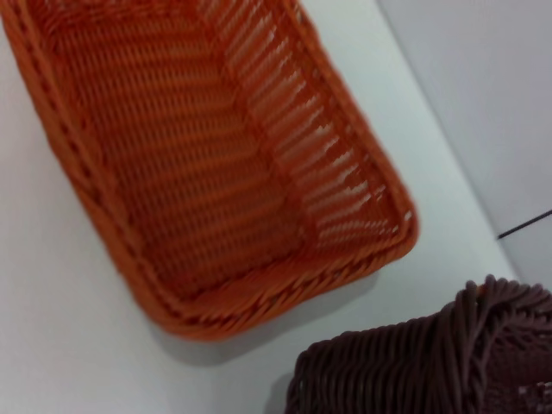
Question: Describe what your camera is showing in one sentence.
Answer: An empty orange woven basket sits on a white surface, with part of a dark brown woven basket at the lower right.

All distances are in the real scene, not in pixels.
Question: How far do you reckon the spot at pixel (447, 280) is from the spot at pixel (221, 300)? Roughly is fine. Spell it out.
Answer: twenty-four centimetres

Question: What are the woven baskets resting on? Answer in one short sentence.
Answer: They are on a white surface.

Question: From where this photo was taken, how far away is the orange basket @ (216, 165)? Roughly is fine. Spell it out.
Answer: thirty-eight centimetres

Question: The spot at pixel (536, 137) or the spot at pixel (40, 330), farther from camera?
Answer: the spot at pixel (536, 137)

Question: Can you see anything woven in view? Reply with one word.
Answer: Yes

